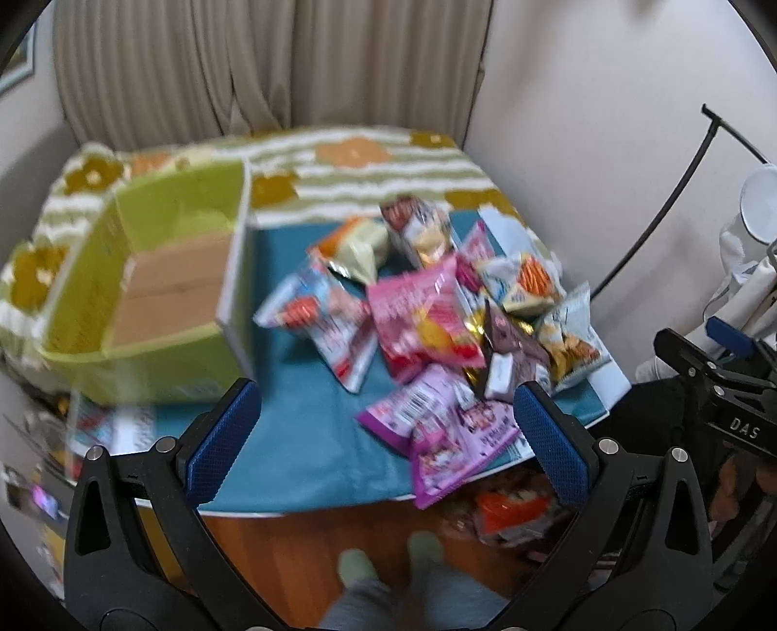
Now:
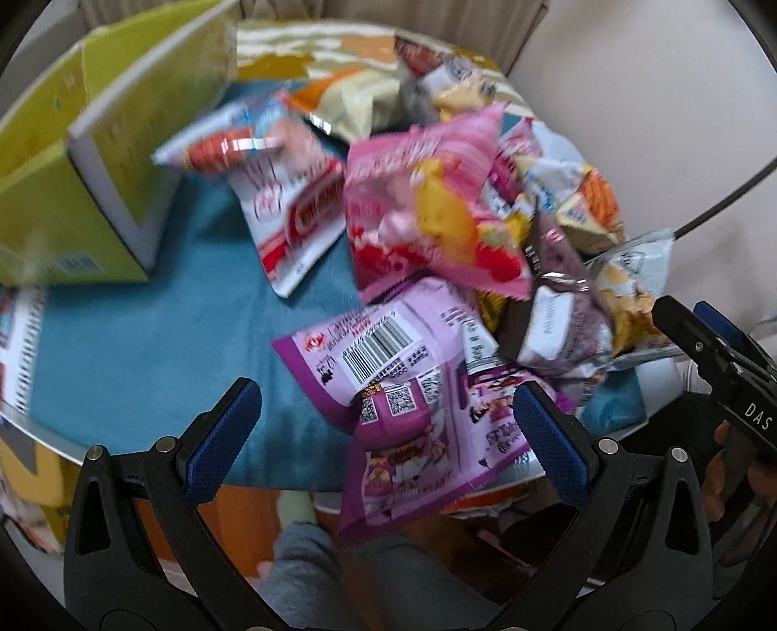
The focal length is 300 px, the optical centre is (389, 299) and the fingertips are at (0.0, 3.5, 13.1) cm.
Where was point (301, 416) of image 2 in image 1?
[379, 455]
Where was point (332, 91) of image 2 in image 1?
[343, 245]
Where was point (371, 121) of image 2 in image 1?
[374, 263]
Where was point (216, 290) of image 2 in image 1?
[306, 394]
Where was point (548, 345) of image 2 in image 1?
[501, 385]
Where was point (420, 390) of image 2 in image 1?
[440, 420]
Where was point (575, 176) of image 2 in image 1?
[516, 266]
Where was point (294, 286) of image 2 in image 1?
[359, 384]
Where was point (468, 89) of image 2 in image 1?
[434, 230]
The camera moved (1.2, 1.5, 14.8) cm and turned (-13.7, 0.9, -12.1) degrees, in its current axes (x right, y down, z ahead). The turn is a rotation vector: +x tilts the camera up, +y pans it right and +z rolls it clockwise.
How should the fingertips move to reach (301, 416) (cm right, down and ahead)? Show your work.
Match in image 1: (379, 455)
Lens distortion: noticeable, but triangulation still works here
Corrected for the turn = (379, 455) rotated by (13.7, -0.9, 12.1) degrees = (353, 368)
Parallax in x = 353 - 301 = 52 px
Pixels from centre = 353 - 389 = -36 px
Depth = (focal length · move right - pixels from centre · move ahead) / parallax = (300 · 1.2 - (-36) · 14.8) / 52 = (360 - (-532.8)) / 52 = 892.8 / 52 = 17.2 cm
Right of the camera ≈ -5.5 cm
Down from the camera ≈ 7.4 cm
Offset = (right, down, depth) - fingertips = (-5.5, 7.4, 17.2) - (0.0, 3.5, 13.1) = (-5.5, 3.9, 4.1) cm
If I closed now, would that point be between the fingertips? no
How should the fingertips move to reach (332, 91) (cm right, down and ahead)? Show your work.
Match in image 1: (343, 245)
Lens distortion: too large to triangulate
Depth by eye ≈ 22.0 cm
Right of the camera ≈ -5.2 cm
Down from the camera ≈ -18.7 cm
Offset = (right, down, depth) - fingertips = (-5.2, -18.7, 22.0) - (0.0, 3.5, 13.1) = (-5.2, -22.2, 8.9) cm
If I closed now, would that point be between the fingertips? no
